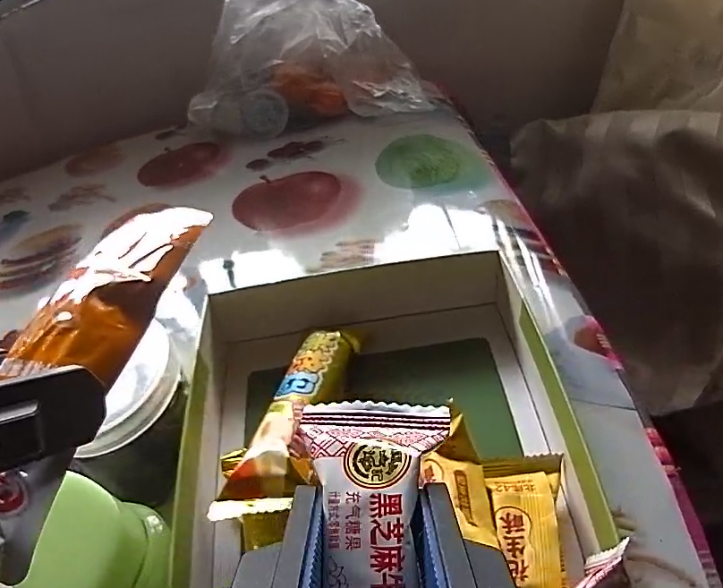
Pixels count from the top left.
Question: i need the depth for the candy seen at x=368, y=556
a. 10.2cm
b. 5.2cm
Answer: a. 10.2cm

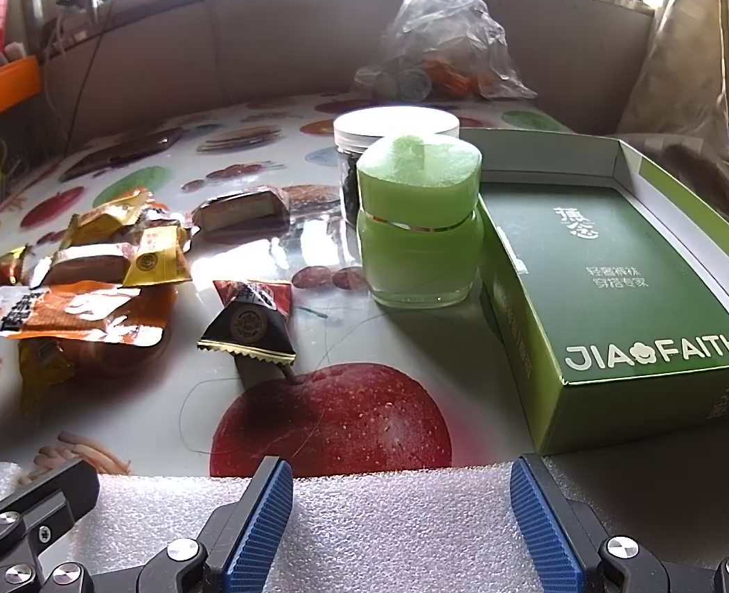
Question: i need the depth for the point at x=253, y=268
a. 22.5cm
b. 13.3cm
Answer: a. 22.5cm

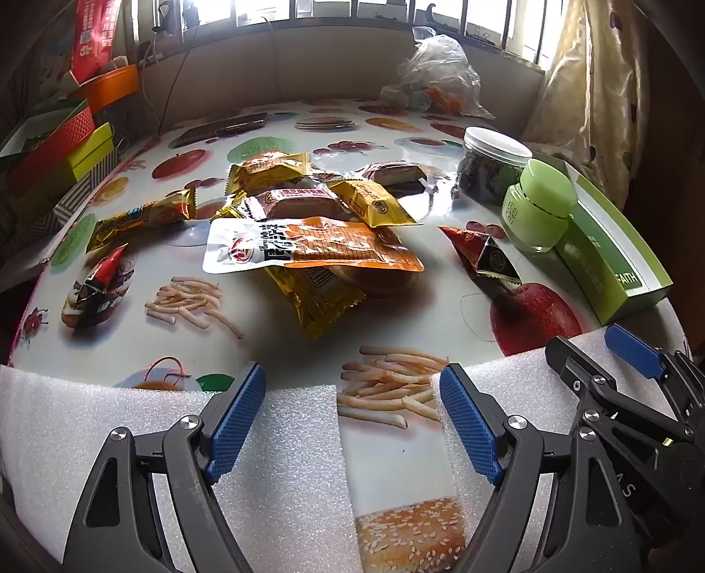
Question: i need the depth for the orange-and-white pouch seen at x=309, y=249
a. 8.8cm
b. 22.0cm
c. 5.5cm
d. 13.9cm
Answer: d. 13.9cm

